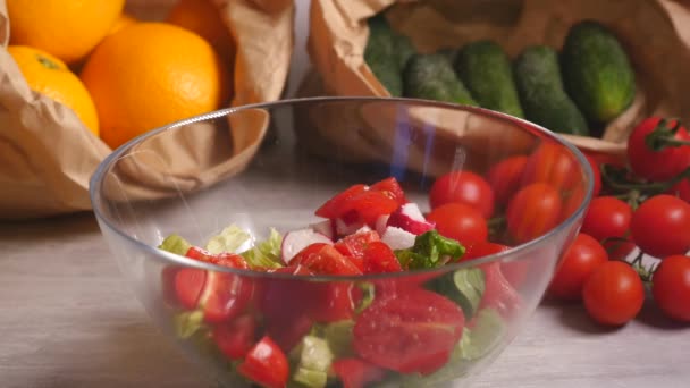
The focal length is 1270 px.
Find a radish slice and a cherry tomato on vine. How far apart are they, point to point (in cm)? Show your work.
Radish slice: pixel (300, 243), depth ~ 58.6 cm
Cherry tomato on vine: pixel (577, 268), depth ~ 63.3 cm
Offset in the image plane ~ 13.7 cm
Depth offset = 63.3 - 58.6 = 4.7 cm
Straight-line distance = sqrt(offset in the image plane**2 + depth offset**2) = sqrt(13.7**2 + 4.7**2) = 14.5 cm
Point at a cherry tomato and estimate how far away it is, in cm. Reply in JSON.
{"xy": [409, 331], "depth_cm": 48.9}
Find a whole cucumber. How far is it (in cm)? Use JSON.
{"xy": [597, 72], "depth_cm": 79.0}
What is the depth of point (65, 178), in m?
0.685
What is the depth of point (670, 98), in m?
0.806
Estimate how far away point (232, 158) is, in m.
0.649
